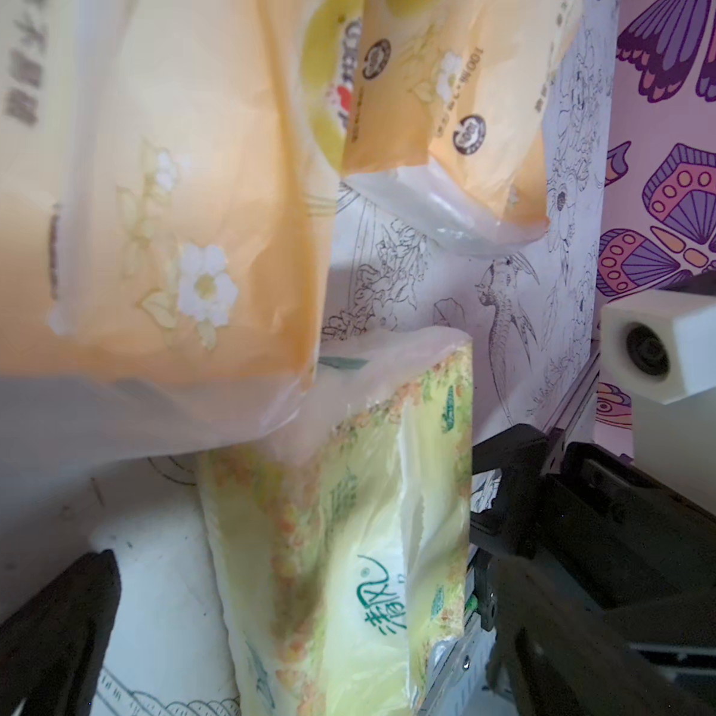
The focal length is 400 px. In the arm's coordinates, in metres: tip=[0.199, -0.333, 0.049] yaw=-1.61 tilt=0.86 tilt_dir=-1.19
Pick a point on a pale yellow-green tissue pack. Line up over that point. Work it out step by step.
Pale yellow-green tissue pack: pixel (335, 505)
Going straight down, the gripper lands at: (308, 578)
Error right in the image ~ 0.005 m
Error up in the image ~ 0.017 m
Image right, in the arm's axes = (cos(yaw), sin(yaw)) = (cos(-1.61), sin(-1.61)) = (-0.039, -0.999)
Image up, in the arm's axes = (-sin(yaw), cos(yaw)) = (0.999, -0.039)
Move = error right * image right + error up * image up = 0.005 * (-0.039, -0.999) + 0.017 * (0.999, -0.039) = (0.017, -0.006) m
Goal = tip + move = (0.199, -0.333) + (0.017, -0.006) = (0.216, -0.339) m
Distance to move = sqrt(0.017**2 + (-0.006)**2) = 0.018 m
Lined up to begin with (within 0.02 m)? 0.018 < 0.02, so yes
